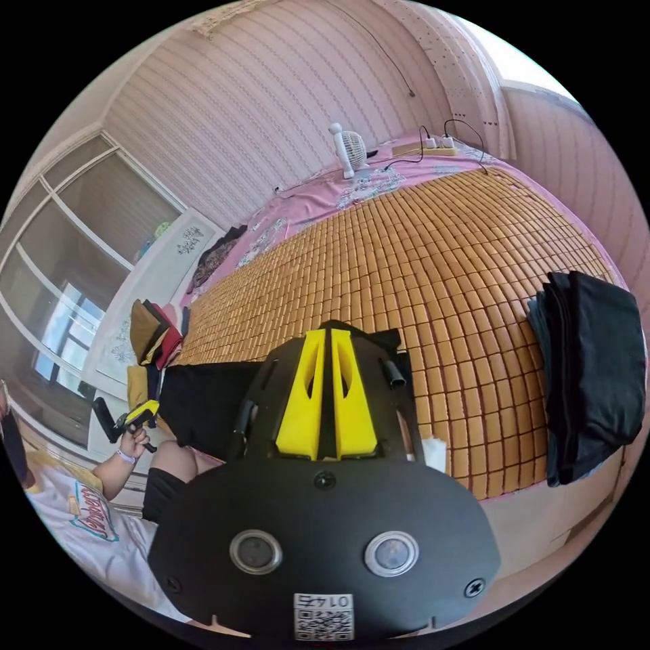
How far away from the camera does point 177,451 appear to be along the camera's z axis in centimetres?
48.5

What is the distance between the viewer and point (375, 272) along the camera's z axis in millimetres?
416

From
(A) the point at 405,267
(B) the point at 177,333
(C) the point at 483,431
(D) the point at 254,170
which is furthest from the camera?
(D) the point at 254,170

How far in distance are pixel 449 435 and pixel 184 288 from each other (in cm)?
192.8

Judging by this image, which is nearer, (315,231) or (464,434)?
(464,434)

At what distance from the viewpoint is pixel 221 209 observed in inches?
62.61

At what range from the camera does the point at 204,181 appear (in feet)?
4.25

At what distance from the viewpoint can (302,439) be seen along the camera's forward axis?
61mm

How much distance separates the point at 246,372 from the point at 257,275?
0.43 meters

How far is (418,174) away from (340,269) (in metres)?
0.59

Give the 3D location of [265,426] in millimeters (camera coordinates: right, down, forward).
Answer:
(-22, 35, 63)

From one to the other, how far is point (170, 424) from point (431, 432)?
93.8 cm

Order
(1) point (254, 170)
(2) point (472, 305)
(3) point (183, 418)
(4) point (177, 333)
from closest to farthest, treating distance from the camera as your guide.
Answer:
(2) point (472, 305) < (3) point (183, 418) < (4) point (177, 333) < (1) point (254, 170)

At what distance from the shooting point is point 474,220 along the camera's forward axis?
0.34m

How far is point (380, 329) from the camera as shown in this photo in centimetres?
33.9

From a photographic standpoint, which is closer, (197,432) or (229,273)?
(197,432)

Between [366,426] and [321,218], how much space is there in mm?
839

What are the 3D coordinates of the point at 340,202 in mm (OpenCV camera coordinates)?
(62, -578, 731)

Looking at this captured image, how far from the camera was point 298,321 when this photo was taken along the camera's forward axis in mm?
460

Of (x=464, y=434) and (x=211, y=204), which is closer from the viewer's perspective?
(x=464, y=434)

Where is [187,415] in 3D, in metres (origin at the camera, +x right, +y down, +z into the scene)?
(-0.515, 0.308, 0.553)

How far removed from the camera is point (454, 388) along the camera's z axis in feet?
0.75

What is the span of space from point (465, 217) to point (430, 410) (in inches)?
18.72
